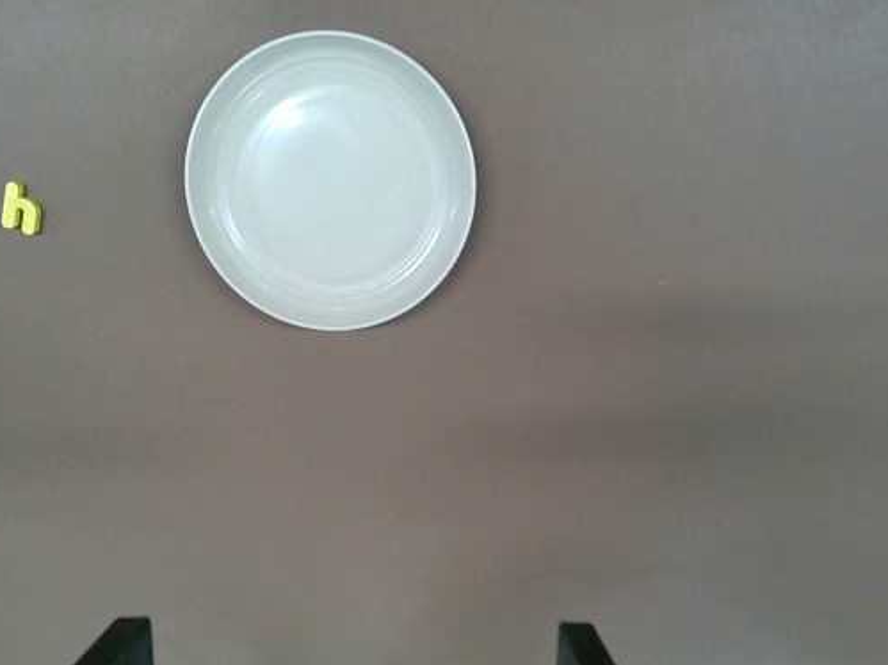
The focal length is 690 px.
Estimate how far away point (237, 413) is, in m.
0.552
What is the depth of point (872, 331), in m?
0.535
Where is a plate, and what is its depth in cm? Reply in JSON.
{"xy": [333, 175], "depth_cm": 48.5}
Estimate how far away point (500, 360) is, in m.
0.540
